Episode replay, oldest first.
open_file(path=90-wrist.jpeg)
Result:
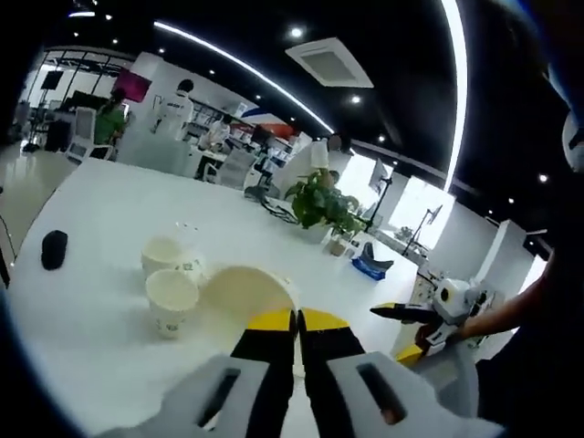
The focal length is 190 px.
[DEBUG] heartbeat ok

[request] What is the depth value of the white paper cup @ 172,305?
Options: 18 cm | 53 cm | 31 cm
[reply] 18 cm
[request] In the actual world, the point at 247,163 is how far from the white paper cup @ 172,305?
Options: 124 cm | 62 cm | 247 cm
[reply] 247 cm
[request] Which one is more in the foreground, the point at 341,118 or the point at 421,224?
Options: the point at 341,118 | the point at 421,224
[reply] the point at 421,224
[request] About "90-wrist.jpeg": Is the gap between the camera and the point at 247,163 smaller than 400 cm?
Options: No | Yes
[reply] Yes
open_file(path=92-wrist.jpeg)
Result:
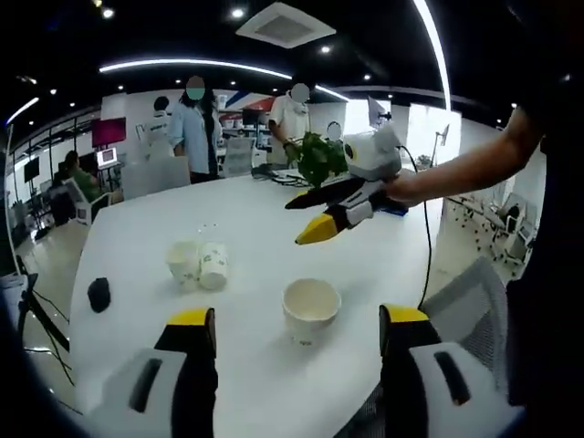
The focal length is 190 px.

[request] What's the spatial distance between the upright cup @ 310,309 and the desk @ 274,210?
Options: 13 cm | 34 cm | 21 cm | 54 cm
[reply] 54 cm
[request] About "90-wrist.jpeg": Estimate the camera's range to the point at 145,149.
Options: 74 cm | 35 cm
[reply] 74 cm
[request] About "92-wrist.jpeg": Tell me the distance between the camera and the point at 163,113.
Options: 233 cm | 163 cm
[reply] 163 cm
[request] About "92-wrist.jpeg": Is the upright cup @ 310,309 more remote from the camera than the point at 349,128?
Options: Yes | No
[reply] No
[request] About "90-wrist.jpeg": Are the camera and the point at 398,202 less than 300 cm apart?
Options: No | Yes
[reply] No
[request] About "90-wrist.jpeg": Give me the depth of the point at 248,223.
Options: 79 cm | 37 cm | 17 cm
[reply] 79 cm
